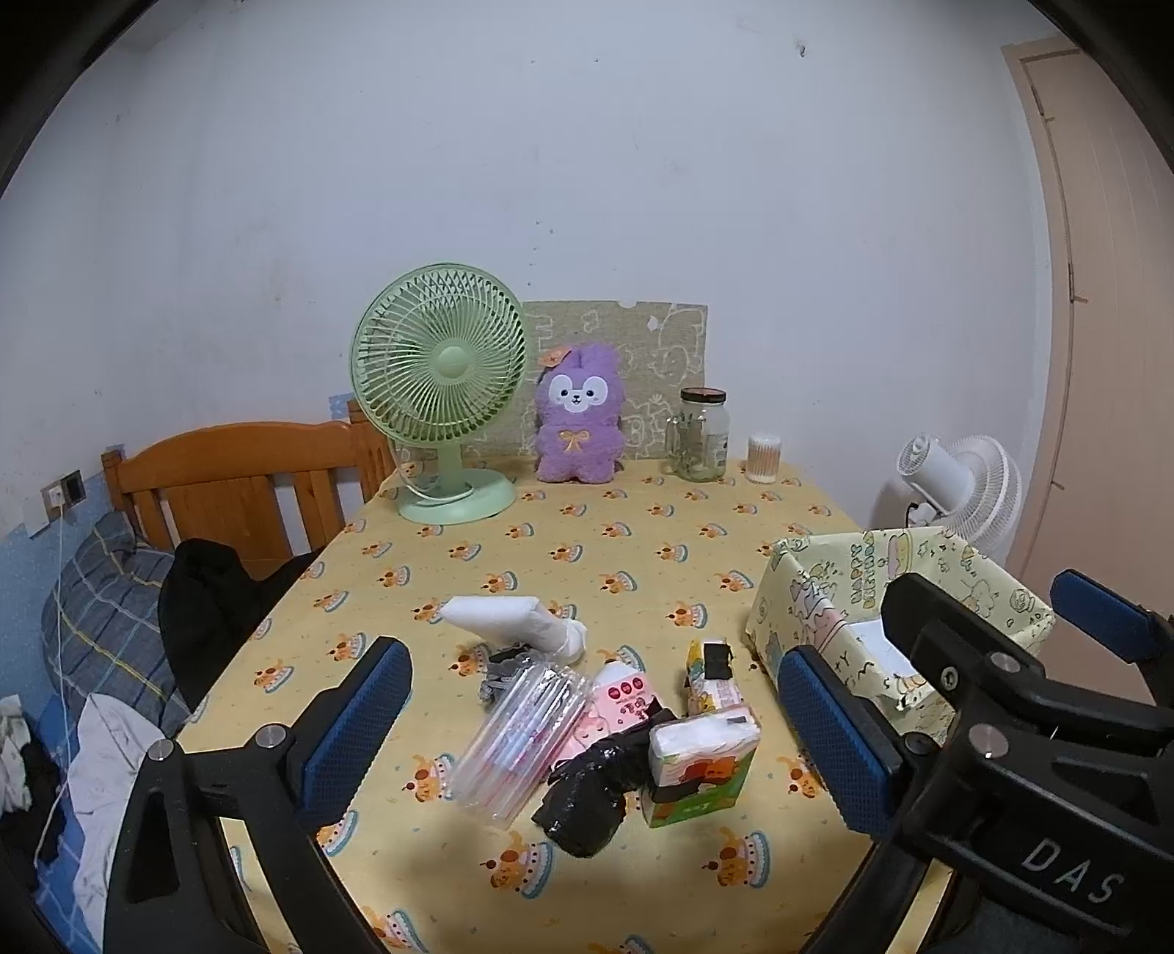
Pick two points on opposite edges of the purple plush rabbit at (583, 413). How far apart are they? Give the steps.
Actual size ≈ 12.8 cm
Edges: (538, 413), (619, 413)
Size in pixels = 619 − 538 = 81 px
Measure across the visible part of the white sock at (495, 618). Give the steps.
Actual size ≈ 10.7 cm
Edges: (439, 606), (586, 640)
Size in pixels = √((586 − 439)² + (640 − 606)²) = 151 px
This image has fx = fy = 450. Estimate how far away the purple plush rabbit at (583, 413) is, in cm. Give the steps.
Distance = focal length × actual size ÷ size in pixels = 450 × 12.8 ÷ 81 = 71.1 cm
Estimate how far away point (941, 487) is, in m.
0.667
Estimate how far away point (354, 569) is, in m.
0.464
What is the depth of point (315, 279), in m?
0.633
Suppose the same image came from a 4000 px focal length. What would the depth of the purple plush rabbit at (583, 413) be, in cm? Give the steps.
Distance = focal length × actual size ÷ size in pixels = 4000 × 12.8 ÷ 81 = 632.1 cm
